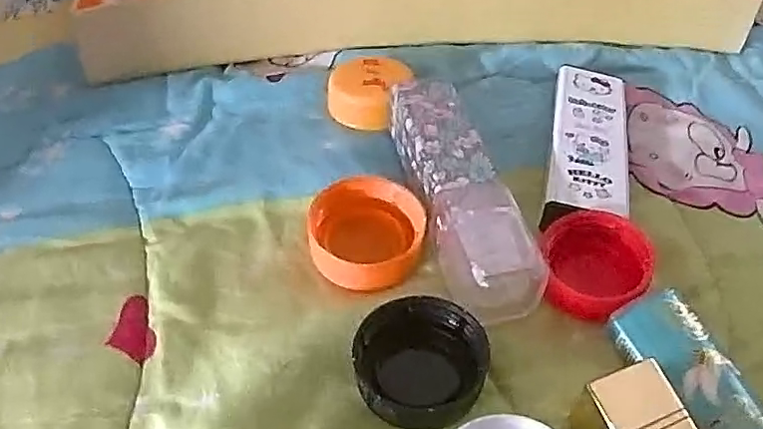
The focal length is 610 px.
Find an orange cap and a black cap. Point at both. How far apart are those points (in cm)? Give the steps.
Orange cap: pixel (367, 232), depth ~ 16.1 cm
Black cap: pixel (419, 364), depth ~ 13.9 cm
Gap in the image plane ~ 3.6 cm
Depth gap = 16.1 - 13.9 = 2.2 cm
Straight-line distance = sqrt(gap in the image plane**2 + depth gap**2) = sqrt(3.6**2 + 2.2**2) = 4.2 cm
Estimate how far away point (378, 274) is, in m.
0.150
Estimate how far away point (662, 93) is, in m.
0.227
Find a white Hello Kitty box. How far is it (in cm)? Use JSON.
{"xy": [588, 143], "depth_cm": 18.3}
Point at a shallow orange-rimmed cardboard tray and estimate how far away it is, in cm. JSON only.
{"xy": [412, 18], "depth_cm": 21.5}
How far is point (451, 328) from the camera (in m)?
0.141
